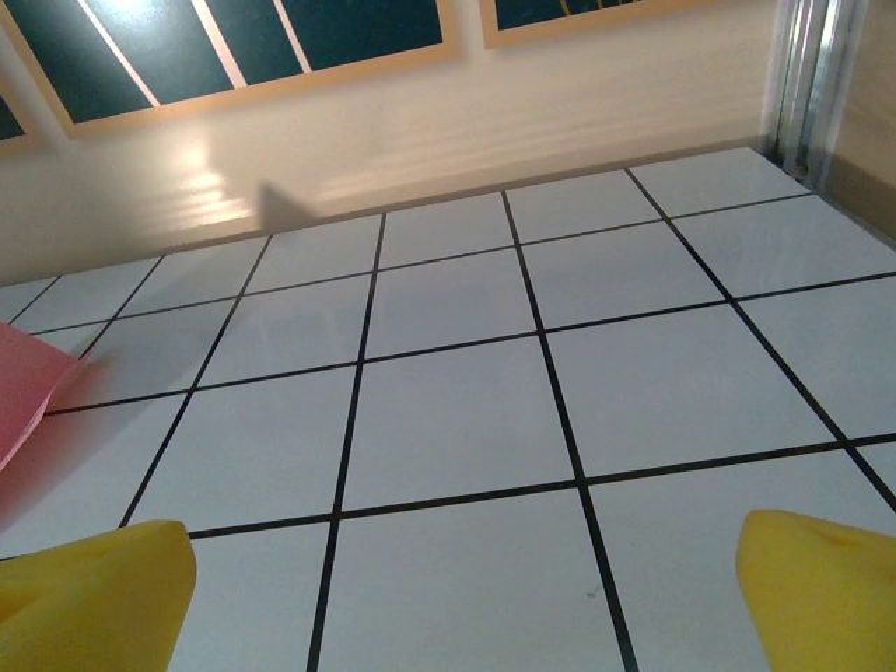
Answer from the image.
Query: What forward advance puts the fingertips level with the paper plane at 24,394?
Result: 19.9 cm
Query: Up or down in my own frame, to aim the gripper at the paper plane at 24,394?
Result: down
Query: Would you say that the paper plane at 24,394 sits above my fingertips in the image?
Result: yes
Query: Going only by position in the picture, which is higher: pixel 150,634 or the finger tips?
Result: the finger tips
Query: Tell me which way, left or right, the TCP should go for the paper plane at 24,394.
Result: left
